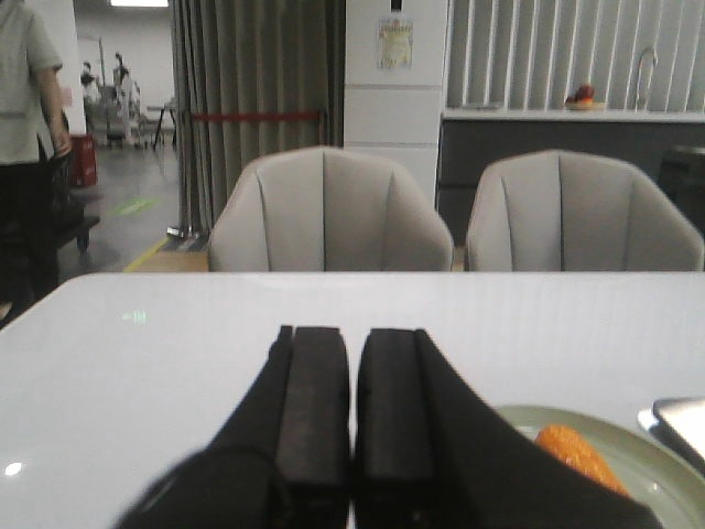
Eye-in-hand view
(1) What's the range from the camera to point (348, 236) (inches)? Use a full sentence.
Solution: Point (348, 236) lies at roughly 45.9 in from the camera.
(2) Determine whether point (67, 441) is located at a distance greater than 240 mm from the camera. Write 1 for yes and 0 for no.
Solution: 1
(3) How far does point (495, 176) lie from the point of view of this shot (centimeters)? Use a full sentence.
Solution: The camera sees point (495, 176) at a depth of 119.9 cm.
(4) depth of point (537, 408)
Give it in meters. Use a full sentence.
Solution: The depth of point (537, 408) is 0.460 m.
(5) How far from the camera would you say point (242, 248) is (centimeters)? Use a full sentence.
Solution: The range from the camera to point (242, 248) is 106.1 cm.
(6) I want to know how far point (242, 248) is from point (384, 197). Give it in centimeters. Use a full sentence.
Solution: A string stretched from point (242, 248) to point (384, 197) would measure 31.8 cm.
